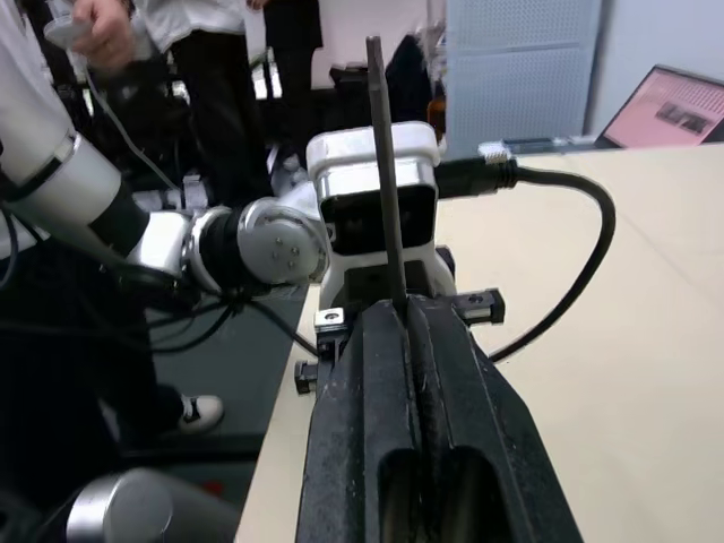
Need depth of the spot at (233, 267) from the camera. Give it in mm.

312 mm

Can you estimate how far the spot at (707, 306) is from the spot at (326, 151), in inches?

16.5 in

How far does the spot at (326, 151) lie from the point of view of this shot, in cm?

16.3 cm

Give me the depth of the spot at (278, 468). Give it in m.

0.302 m

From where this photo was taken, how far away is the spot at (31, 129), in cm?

26.8 cm

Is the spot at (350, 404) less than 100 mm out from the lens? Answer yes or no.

Yes

